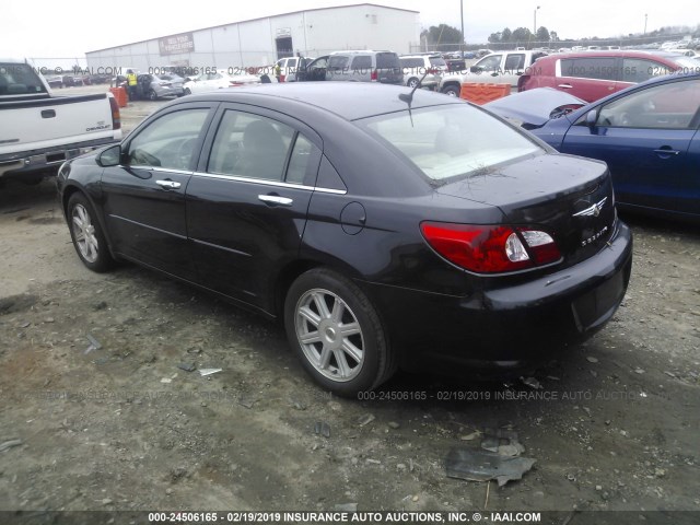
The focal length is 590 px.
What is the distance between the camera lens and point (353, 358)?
3.08 metres

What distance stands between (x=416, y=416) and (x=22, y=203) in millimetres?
7144

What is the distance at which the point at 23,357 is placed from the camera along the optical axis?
380 cm

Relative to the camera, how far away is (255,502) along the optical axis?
2.52 m

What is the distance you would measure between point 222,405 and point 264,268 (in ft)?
2.56

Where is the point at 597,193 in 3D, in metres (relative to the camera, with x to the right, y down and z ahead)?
(1.27, -0.36, 3.04)

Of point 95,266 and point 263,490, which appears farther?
point 95,266

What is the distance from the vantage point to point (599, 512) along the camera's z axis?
2381 mm

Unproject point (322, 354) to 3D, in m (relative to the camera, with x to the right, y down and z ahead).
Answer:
(-0.15, 0.50, 3.23)

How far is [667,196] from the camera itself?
5.27 meters

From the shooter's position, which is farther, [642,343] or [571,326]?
[642,343]

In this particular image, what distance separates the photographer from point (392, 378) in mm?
3410

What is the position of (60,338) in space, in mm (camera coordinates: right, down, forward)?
(-1963, 516, 4027)

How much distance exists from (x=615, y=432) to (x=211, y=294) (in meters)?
2.50

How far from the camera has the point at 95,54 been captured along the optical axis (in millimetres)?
72312

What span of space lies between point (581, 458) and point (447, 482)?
2.10 feet

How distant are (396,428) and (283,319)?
0.93 m

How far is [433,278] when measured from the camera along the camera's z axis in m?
2.63

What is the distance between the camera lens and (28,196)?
28.0ft

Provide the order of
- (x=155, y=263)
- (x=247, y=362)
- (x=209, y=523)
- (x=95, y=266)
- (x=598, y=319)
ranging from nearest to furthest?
1. (x=209, y=523)
2. (x=598, y=319)
3. (x=247, y=362)
4. (x=155, y=263)
5. (x=95, y=266)

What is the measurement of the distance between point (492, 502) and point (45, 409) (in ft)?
7.81

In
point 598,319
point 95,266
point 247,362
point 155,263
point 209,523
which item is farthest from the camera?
point 95,266

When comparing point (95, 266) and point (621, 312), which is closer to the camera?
point (621, 312)
